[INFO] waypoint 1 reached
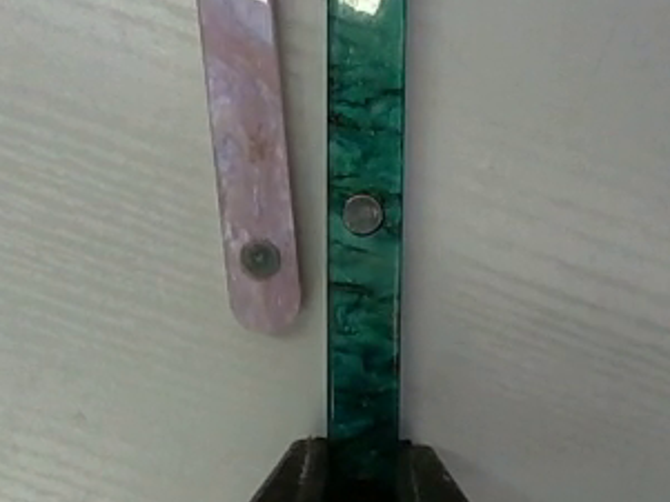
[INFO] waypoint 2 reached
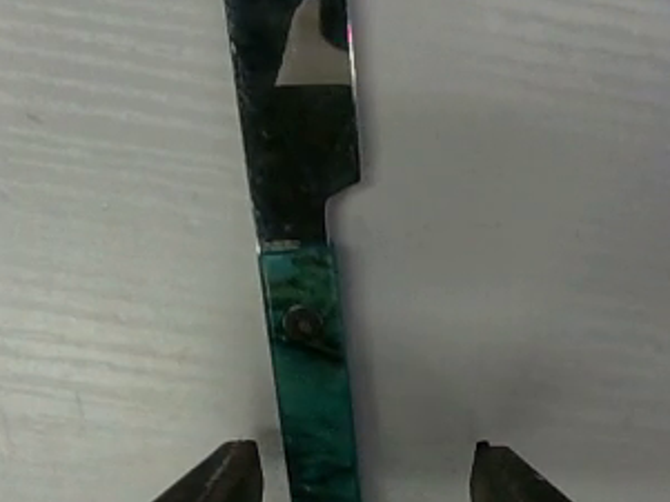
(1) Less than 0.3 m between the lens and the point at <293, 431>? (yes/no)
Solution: yes
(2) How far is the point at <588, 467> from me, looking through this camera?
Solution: 0.151 m
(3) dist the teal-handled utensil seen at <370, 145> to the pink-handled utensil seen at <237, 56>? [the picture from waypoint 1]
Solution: 0.025 m
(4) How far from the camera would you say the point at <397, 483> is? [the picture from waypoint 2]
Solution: 0.153 m
